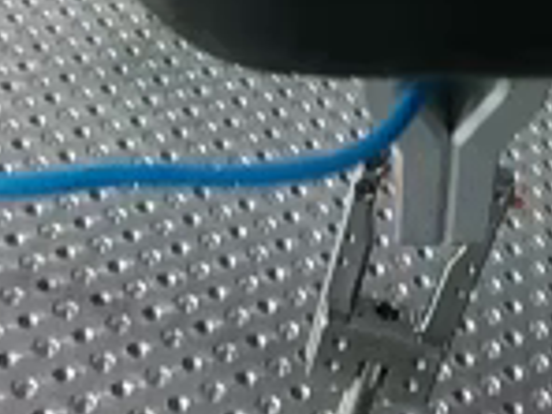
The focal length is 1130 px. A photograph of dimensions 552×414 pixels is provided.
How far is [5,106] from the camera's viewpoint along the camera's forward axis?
516 mm

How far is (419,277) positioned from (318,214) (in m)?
0.06

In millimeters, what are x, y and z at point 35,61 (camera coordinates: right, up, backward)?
(-115, 70, -551)

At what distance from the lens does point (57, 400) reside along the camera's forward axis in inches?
15.32

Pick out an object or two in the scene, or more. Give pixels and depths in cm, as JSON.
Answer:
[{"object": "metal post clip", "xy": [374, 333], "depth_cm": 26.0}]

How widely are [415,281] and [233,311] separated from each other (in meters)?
0.09

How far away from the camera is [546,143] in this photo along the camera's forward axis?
58.7 centimetres

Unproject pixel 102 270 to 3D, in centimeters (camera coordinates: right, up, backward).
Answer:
(-6.7, -2.4, -44.5)

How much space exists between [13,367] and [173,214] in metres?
0.11

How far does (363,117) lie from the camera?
57.0 cm

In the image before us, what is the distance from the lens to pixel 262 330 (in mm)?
435

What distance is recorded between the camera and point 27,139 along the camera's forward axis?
50.1cm

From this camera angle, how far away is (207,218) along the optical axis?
480mm

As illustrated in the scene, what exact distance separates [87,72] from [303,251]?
15.3cm

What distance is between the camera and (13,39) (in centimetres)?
56.3
